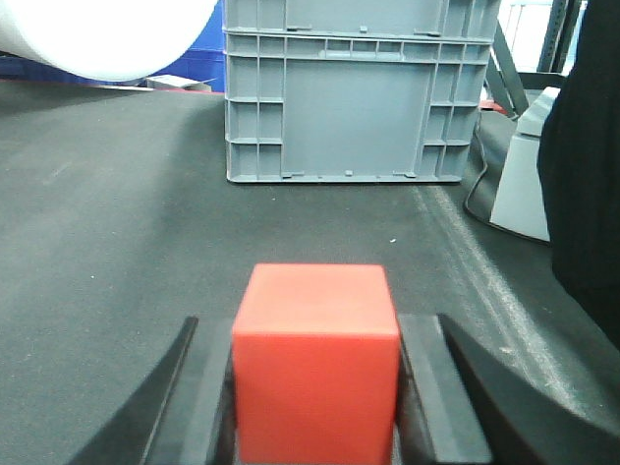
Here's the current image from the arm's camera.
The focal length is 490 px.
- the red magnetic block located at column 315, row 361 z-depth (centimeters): 9
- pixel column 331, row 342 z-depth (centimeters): 9
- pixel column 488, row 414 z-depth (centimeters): 8
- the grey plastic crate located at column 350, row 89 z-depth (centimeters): 73
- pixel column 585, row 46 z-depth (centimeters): 37
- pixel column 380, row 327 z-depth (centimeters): 9
